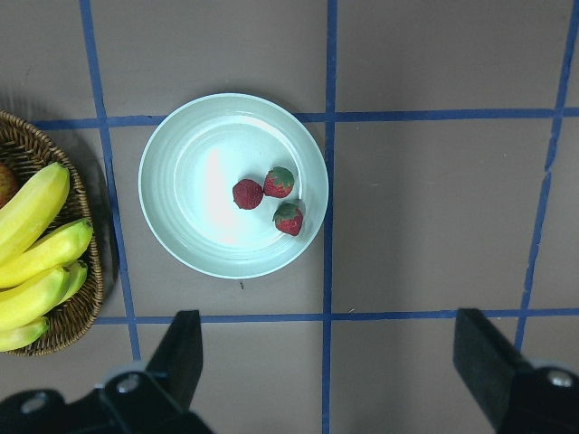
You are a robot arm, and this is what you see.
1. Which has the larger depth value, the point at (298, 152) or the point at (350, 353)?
the point at (350, 353)
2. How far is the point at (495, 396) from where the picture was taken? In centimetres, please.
~11.4 cm
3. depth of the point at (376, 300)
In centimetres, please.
~50.7 cm
